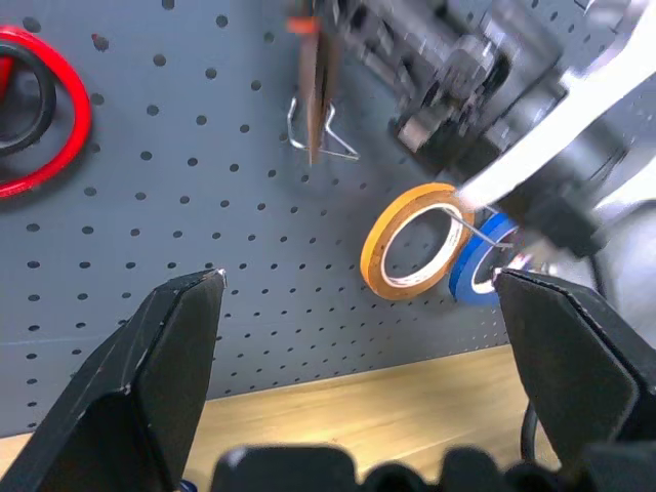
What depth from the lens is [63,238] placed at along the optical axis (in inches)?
8.49

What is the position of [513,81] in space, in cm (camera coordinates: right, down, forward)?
(5.6, -5.0, 12.1)

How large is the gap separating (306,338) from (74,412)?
0.313 m

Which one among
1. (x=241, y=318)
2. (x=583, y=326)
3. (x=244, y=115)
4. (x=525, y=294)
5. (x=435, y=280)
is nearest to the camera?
(x=583, y=326)

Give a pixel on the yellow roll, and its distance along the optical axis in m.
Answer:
(415,240), 0.340 m

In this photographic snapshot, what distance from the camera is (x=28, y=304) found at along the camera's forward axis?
0.757ft

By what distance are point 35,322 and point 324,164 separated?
201 millimetres

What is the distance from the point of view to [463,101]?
12.7cm

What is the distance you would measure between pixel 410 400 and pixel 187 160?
1.092ft

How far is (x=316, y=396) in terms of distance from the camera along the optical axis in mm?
392

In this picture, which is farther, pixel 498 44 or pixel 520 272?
pixel 498 44

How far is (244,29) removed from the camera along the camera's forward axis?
0.637ft

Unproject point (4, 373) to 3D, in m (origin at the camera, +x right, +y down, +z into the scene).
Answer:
(-0.205, 0.080, 0.252)

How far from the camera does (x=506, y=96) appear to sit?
0.123 metres

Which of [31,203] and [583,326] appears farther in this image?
[31,203]

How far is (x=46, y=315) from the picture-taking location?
240 millimetres

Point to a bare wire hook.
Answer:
(329, 128)

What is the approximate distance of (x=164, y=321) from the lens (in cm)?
7.2

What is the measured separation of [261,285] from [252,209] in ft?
0.224
